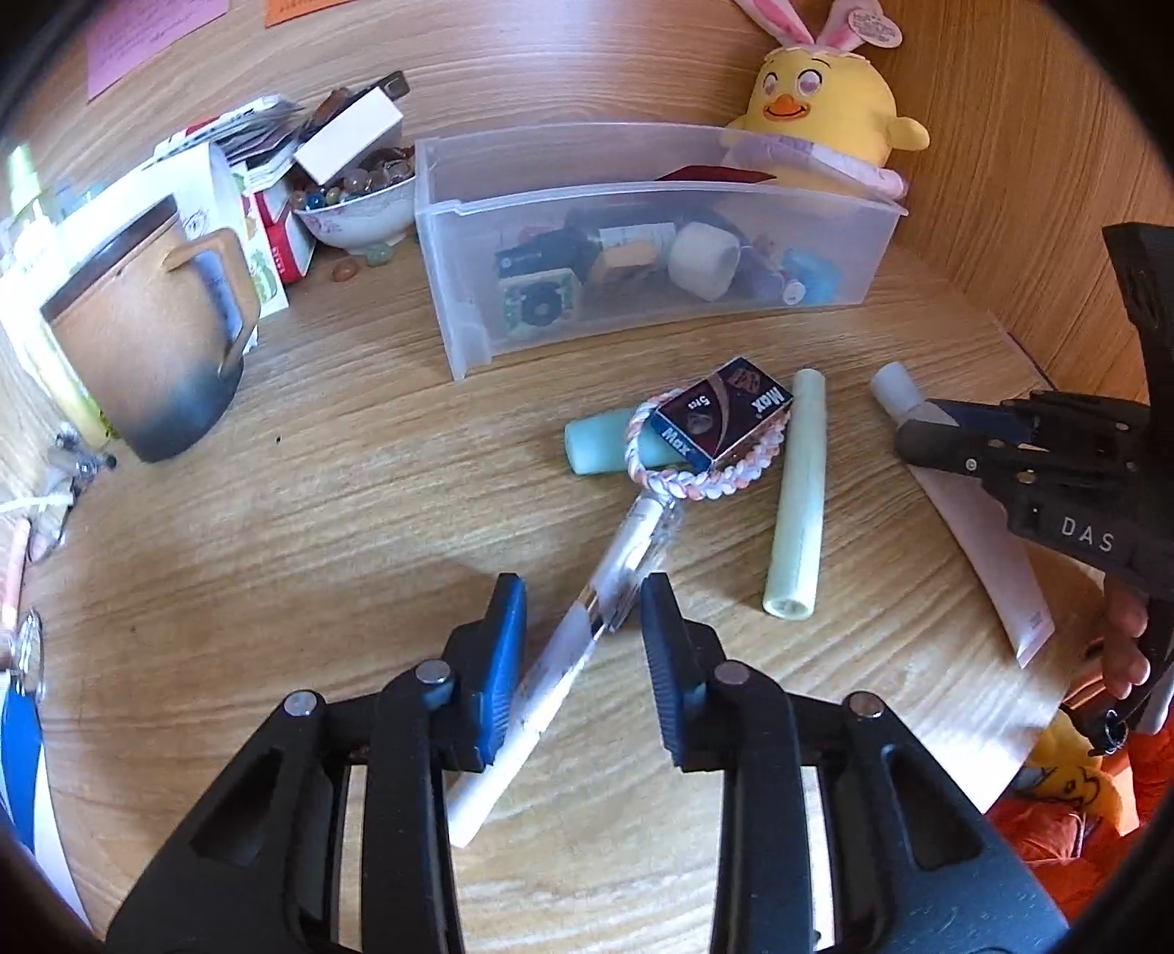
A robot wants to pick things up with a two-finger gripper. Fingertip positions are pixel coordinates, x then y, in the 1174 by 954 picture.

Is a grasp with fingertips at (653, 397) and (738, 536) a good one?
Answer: Yes

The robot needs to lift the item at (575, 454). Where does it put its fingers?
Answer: [[657, 375], [729, 574]]

